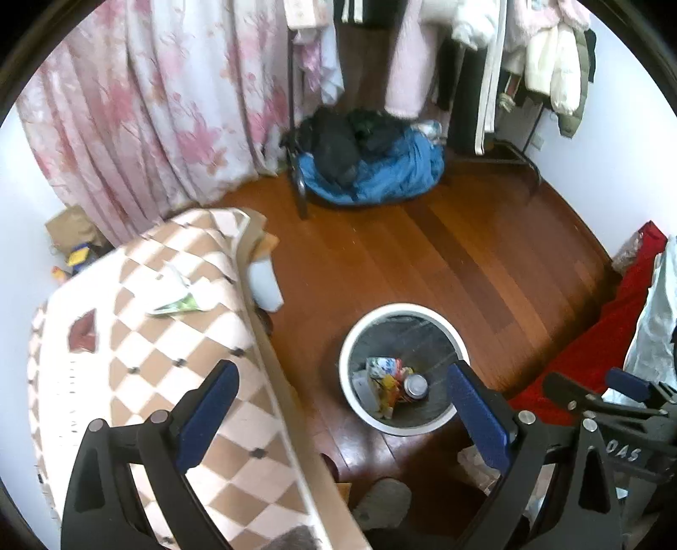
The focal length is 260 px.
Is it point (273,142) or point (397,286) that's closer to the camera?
Point (397,286)
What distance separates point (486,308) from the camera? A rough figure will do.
80 cm
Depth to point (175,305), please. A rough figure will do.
29 cm
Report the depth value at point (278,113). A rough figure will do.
89 cm
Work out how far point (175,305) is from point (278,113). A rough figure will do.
96 cm
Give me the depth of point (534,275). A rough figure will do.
88 cm
